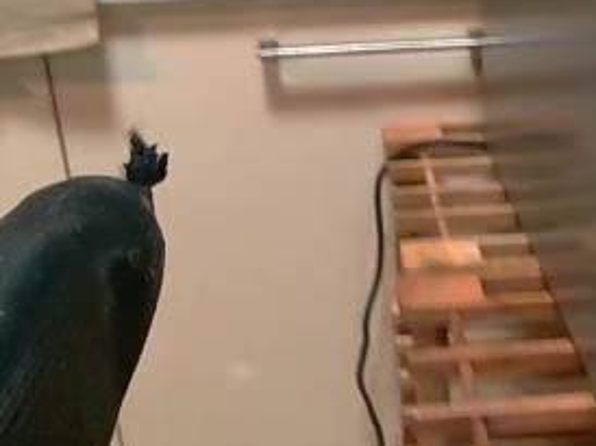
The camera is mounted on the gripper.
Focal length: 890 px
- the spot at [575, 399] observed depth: 44.1 centimetres.
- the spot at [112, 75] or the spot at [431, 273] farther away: The spot at [112, 75].
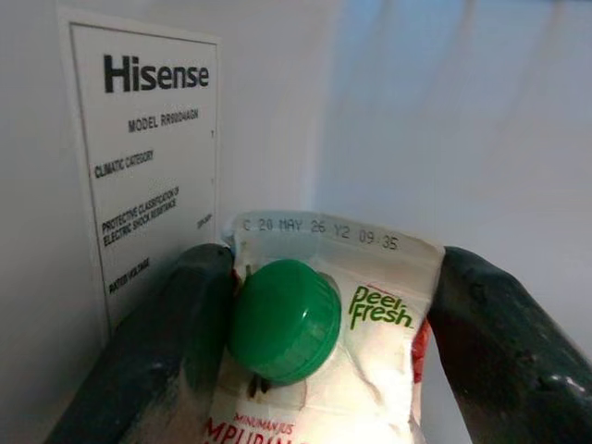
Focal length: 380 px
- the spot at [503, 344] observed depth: 6.3 centimetres.
